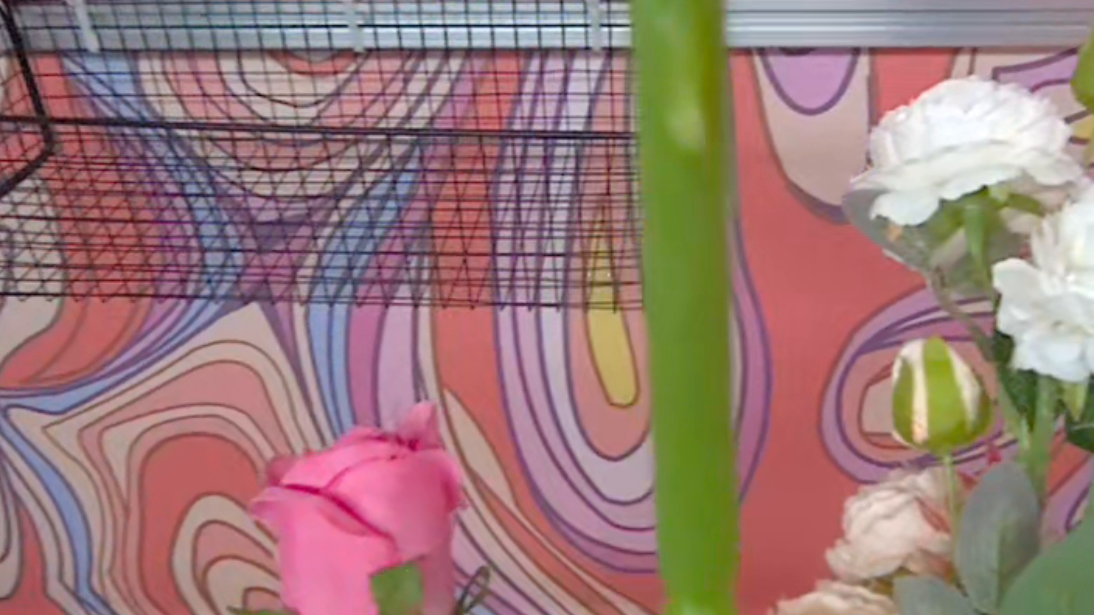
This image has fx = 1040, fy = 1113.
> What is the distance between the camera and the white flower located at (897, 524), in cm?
32.1 centimetres or so.
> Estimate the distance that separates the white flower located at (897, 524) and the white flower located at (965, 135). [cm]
My estimate is 11.4 centimetres.
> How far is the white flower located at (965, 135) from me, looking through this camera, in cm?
Around 32.3 centimetres.
